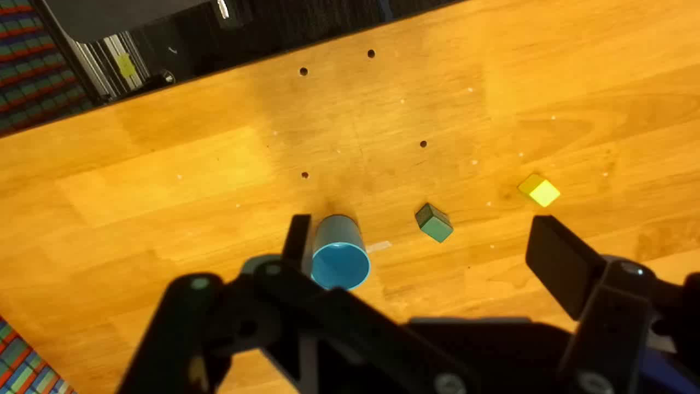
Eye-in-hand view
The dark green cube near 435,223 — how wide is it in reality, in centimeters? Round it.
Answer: About 4 cm across.
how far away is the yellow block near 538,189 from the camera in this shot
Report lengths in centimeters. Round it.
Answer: I'd say 54 cm.
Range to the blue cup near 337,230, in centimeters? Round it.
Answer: About 53 cm from the camera.
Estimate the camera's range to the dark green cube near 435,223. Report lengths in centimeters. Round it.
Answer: 54 cm or so.
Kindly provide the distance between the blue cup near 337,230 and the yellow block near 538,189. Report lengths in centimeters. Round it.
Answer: My estimate is 27 cm.
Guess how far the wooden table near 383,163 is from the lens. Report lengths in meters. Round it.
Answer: Close to 0.54 m.
